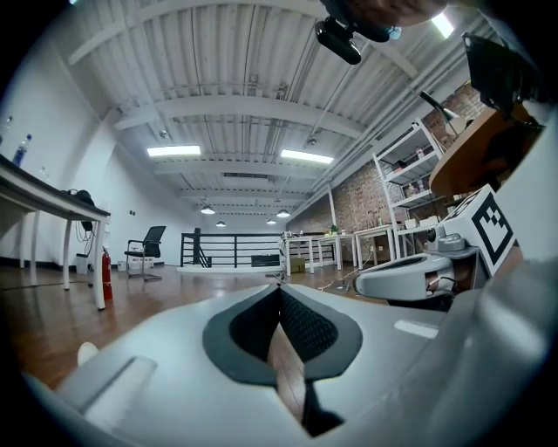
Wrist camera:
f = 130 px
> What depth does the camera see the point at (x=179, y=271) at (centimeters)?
273.8 cm.
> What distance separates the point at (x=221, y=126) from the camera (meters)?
It's about 2.307 m away.
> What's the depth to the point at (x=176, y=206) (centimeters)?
Approximately 447.6 cm.
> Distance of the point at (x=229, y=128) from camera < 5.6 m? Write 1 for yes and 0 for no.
1
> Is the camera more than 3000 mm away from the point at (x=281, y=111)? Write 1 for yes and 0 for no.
0
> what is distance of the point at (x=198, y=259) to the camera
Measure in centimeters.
Depth: 384.4 cm.
